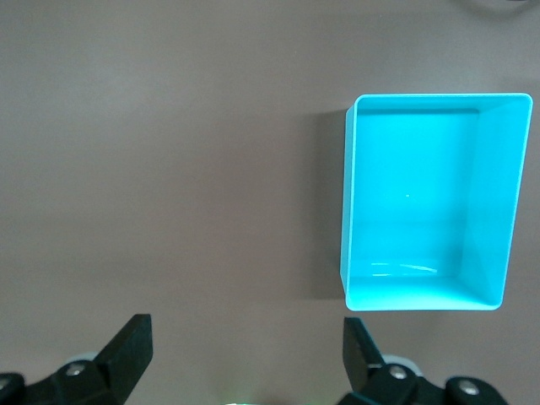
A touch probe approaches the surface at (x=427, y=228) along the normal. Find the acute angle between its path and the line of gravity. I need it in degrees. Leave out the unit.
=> 1
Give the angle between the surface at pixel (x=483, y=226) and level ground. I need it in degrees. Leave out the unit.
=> 86
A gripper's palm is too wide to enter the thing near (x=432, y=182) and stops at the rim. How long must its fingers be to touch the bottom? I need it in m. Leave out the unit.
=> 0.096
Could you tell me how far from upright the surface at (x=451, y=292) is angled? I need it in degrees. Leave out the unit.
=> 0
